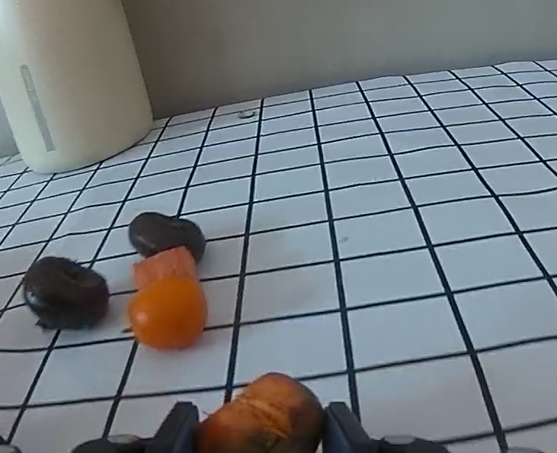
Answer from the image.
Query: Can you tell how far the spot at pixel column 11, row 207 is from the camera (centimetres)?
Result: The camera is 43.9 cm from the spot at pixel column 11, row 207.
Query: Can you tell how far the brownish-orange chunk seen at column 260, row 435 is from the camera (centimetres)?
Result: The camera is 12.6 cm from the brownish-orange chunk seen at column 260, row 435.
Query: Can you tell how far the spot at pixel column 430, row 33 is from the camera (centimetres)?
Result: The camera is 53.7 cm from the spot at pixel column 430, row 33.
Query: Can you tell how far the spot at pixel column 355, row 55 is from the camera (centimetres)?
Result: The camera is 55.0 cm from the spot at pixel column 355, row 55.
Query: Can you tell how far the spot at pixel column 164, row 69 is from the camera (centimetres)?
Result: The camera is 55.7 cm from the spot at pixel column 164, row 69.
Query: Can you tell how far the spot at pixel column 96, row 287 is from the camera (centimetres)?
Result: The camera is 26.2 cm from the spot at pixel column 96, row 287.
